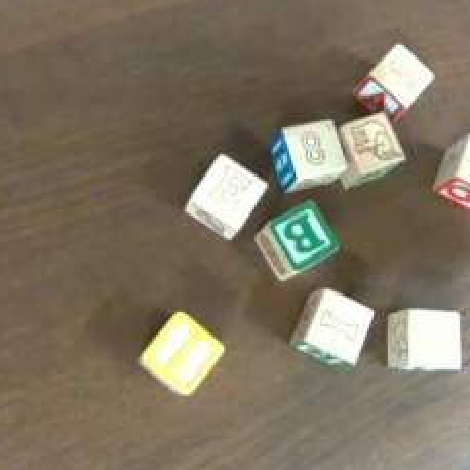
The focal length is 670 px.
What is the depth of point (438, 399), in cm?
37.6
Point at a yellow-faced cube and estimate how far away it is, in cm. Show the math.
Pixel: (183, 351)
Opposite edges: (160, 381), (203, 329)
Span in pixels = sqrt((203 - 160)**2 + (381 - 329)**2) = 67 px
Actual span ~ 3.2 cm
Distance = focal length * actual span / span in pixels = 670 * 3.2 / 67 = 32.0 cm
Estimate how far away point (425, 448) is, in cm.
36.7
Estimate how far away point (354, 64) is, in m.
0.421
